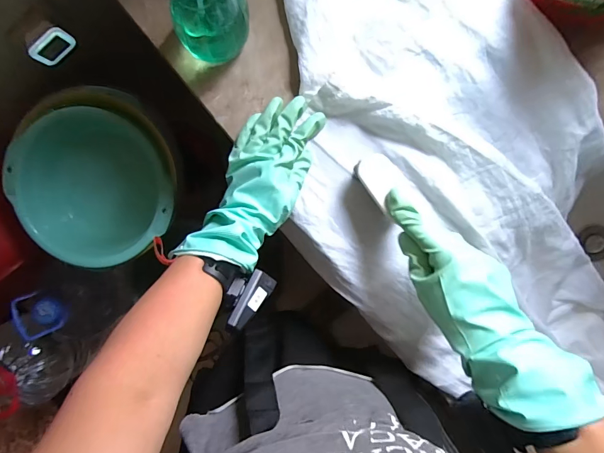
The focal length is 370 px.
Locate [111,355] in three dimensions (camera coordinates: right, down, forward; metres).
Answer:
(-0.148, 0.100, 0.274)

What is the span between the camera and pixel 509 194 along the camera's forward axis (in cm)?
47.6

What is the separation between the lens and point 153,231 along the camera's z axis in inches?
27.07

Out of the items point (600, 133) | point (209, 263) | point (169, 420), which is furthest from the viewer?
point (600, 133)

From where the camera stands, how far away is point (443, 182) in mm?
473

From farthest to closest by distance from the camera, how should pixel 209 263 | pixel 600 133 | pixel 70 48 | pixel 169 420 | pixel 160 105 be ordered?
pixel 160 105 > pixel 70 48 > pixel 600 133 > pixel 209 263 > pixel 169 420

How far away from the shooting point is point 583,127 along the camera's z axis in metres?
0.466

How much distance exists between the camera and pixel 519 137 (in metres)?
0.477

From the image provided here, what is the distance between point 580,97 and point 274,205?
368 millimetres

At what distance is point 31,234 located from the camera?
673mm

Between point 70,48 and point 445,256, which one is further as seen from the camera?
point 70,48

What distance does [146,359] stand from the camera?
0.924 ft

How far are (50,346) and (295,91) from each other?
1.003 metres

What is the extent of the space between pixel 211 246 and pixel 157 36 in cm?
29.3

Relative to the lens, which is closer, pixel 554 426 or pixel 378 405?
pixel 554 426

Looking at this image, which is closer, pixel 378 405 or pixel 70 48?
pixel 378 405

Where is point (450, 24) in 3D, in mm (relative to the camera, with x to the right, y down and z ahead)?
(166, -229, 444)

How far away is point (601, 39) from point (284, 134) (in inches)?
15.33

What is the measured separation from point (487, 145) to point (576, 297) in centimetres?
28.4

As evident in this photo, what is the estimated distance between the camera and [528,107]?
18.93 inches

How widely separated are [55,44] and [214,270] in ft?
1.702

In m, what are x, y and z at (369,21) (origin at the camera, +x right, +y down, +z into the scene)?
(0.077, -0.240, 0.450)

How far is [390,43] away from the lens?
45.5 centimetres
